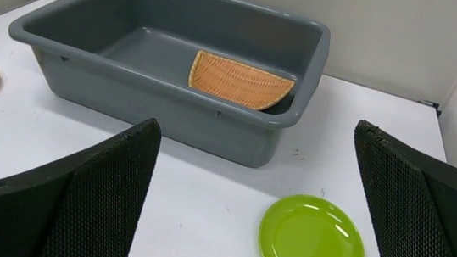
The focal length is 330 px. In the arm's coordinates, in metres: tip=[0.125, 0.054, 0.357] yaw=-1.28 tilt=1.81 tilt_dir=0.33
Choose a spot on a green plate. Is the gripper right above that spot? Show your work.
Green plate: pixel (309, 243)
Going straight down, the gripper lands: below the picture
Gap right in the picture ≈ 0.114 m
Gap up in the picture ≈ 0.141 m
Picture right, in the arm's axes = (cos(yaw), sin(yaw)) = (cos(-1.28), sin(-1.28)) = (0.287, -0.958)
Picture up, in the arm's axes = (-sin(yaw), cos(yaw)) = (0.958, 0.287)
Move = gap right × picture right + gap up × picture up = 0.114 × (0.287, -0.958) + 0.141 × (0.958, 0.287) = (0.168, -0.069) m
Goal = tip + move = (0.125, 0.054) + (0.168, -0.069) = (0.293, -0.015) m
Length of the move = √(0.168² + (-0.069)²) = 0.182 m
Lined up (within 0.02 m)? 0.182 ≥ 0.02, so no
